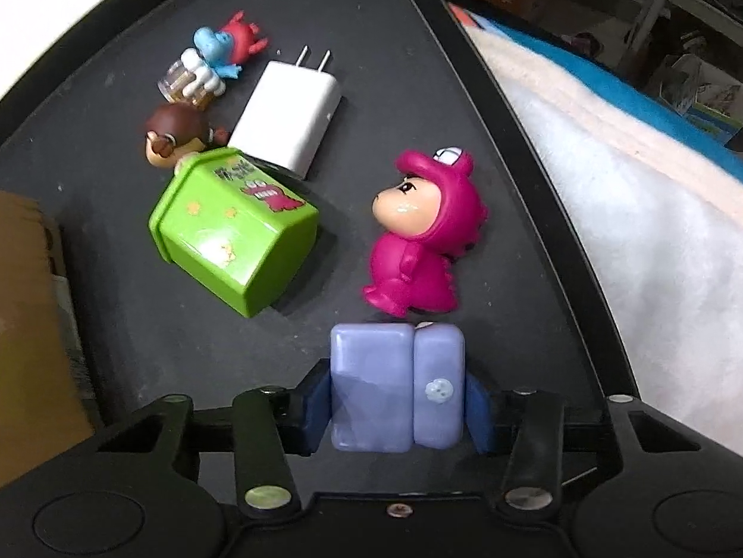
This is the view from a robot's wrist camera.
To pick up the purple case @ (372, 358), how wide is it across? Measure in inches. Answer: 0.9
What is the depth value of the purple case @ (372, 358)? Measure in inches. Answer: 4.8
